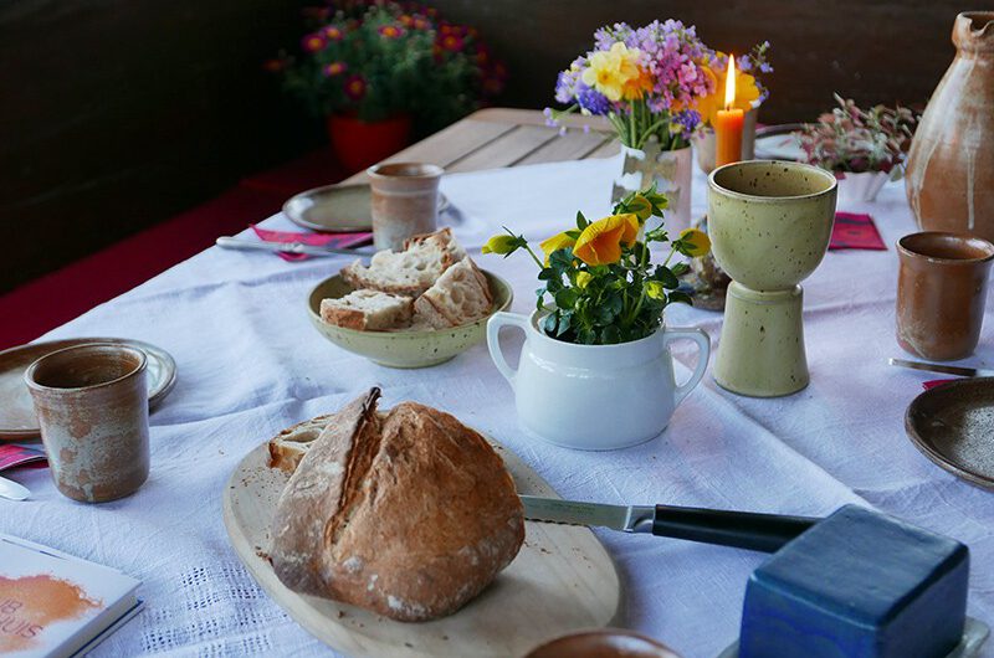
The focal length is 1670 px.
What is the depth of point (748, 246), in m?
1.36
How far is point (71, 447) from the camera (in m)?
1.24
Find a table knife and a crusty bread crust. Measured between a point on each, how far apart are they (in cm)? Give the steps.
Table knife: pixel (674, 523), depth: about 116.4 cm
Crusty bread crust: pixel (396, 514), depth: about 107.2 cm
Difference across the image: about 18.9 cm
Depth difference = 116.4 - 107.2 = 9.2 cm
Total distance = sqrt(difference across the image^2 + depth difference^2) = sqrt(18.9^2 + 9.2^2) = 21.0 cm
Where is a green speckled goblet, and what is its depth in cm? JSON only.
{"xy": [767, 267], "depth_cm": 136.5}
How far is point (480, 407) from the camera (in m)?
1.41
